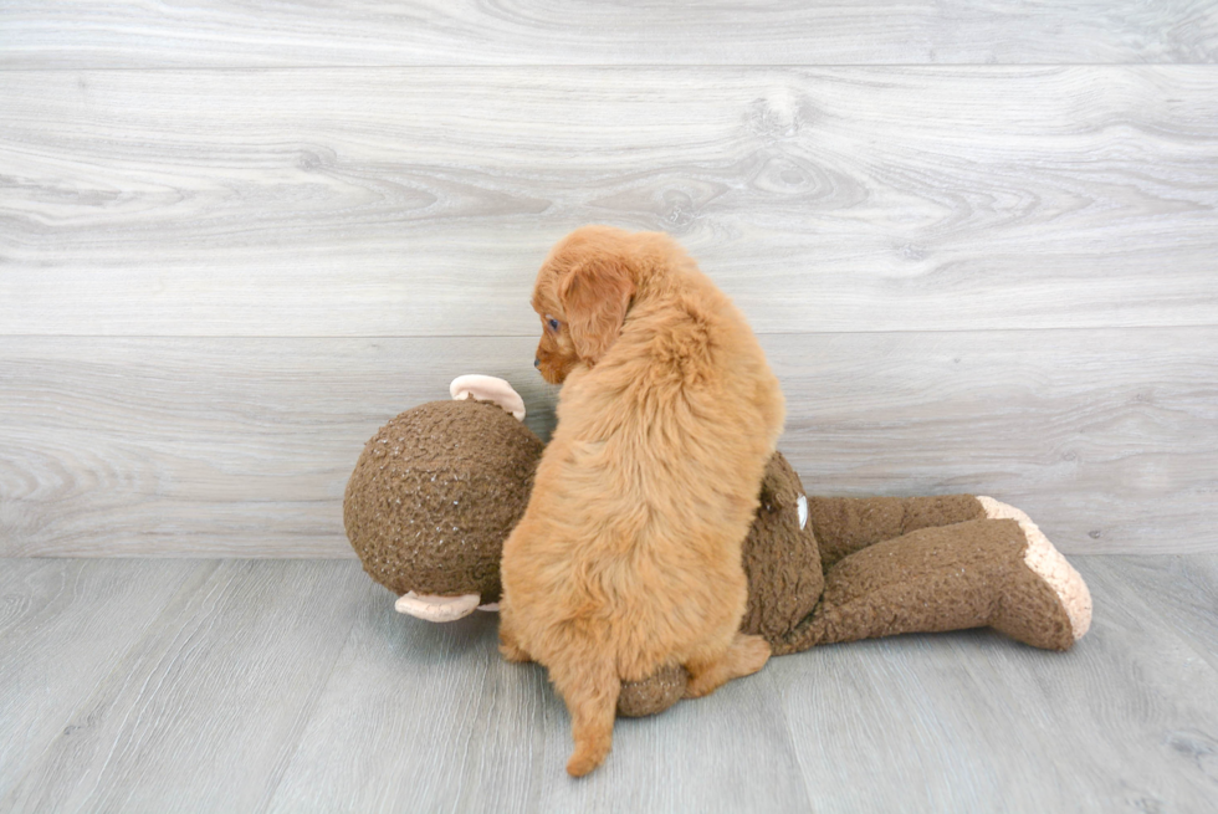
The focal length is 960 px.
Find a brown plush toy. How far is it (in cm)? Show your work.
Position in the image: (786, 544)
Opposite edges: (351, 489), (1090, 600)
Size in pixels = sqrt((1090 - 351)**2 + (600 - 489)**2) = 747 px
Real size ~ 46.0 cm
Distance from the camera = focal length * real size / size in pixels = 960 * 46.0 / 747 = 59.1 cm
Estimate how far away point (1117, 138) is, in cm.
64.8
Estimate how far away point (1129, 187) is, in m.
0.656
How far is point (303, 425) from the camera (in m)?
0.702
